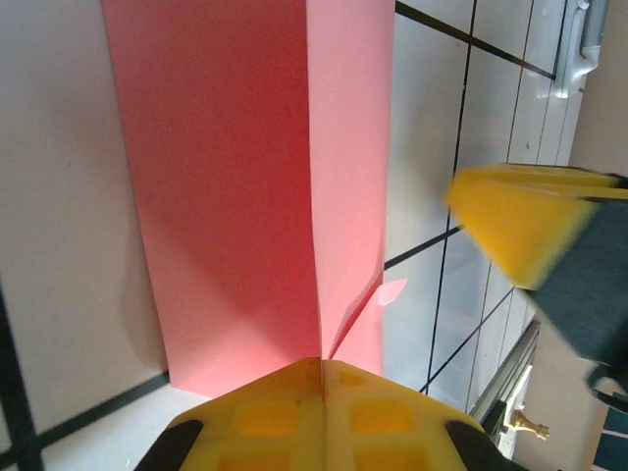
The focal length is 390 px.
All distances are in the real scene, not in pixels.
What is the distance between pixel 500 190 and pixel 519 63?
0.177 m

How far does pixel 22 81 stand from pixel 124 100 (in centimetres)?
1.6

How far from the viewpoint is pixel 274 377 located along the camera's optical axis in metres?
0.080

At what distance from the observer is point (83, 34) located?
67 millimetres

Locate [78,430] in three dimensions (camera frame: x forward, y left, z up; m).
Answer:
(0.081, 0.049, -0.041)

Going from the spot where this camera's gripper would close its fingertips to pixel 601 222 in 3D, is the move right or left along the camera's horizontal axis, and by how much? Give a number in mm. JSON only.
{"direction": "right", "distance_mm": 86}

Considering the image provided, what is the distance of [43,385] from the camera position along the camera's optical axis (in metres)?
0.074

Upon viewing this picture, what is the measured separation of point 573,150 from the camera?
0.530m

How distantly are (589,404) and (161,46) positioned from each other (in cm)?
76.7

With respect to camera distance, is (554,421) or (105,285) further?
(554,421)

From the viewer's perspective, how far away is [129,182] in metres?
0.078

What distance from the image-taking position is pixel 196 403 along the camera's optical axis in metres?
0.105

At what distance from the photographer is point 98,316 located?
7.9cm

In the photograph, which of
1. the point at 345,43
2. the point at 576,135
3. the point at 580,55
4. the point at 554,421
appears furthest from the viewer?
the point at 554,421

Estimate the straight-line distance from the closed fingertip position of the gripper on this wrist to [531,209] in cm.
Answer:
8.8

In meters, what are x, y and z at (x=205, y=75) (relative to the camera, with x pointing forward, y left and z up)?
(0.076, 0.021, 0.032)

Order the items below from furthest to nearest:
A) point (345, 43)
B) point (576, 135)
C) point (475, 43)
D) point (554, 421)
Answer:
point (554, 421), point (576, 135), point (475, 43), point (345, 43)

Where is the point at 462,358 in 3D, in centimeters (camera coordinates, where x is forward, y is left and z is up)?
(30.1, -11.7, -9.4)

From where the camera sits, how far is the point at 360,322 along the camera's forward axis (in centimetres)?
16.3

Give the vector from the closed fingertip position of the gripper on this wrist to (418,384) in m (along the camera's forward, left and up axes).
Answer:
(0.142, -0.063, -0.055)

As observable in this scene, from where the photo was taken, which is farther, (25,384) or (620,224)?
(620,224)

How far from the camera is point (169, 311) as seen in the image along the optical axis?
9.0 centimetres

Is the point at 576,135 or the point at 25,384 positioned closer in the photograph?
the point at 25,384

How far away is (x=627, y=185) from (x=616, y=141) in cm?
44.3

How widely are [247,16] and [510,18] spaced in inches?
8.49

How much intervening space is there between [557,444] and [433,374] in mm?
578

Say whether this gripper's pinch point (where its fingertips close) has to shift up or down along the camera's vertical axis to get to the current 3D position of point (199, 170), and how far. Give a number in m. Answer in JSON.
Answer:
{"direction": "up", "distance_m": 0.049}
